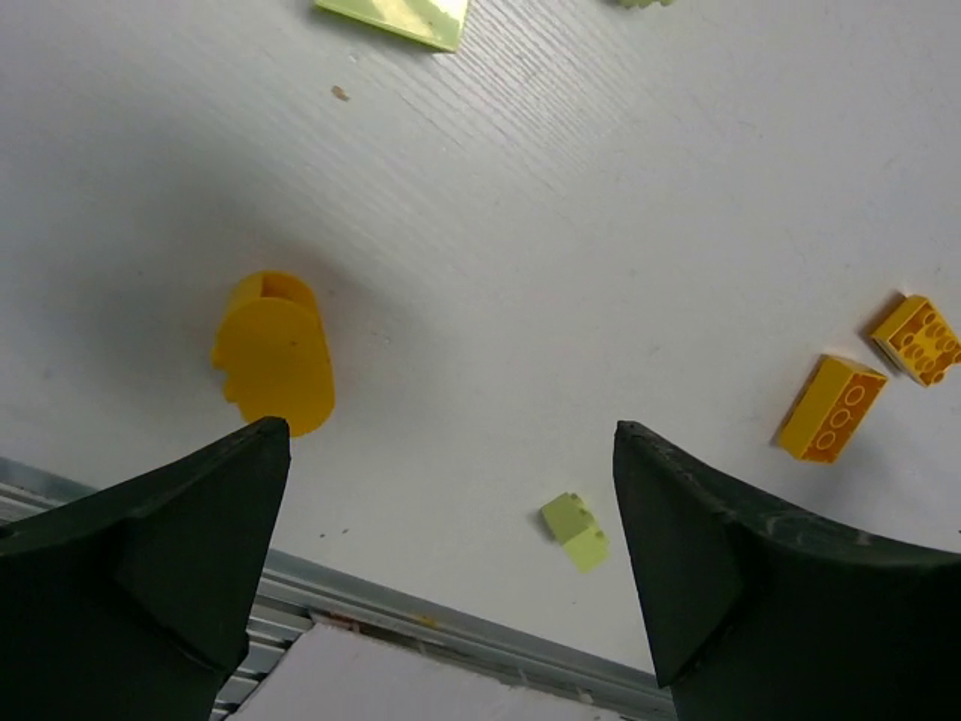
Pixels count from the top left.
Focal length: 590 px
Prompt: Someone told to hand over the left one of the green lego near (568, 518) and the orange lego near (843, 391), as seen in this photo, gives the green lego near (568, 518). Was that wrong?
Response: No.

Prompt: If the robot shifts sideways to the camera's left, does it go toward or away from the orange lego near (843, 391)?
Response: Away from.

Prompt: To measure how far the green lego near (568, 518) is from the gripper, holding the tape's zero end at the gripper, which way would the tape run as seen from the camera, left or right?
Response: Right.

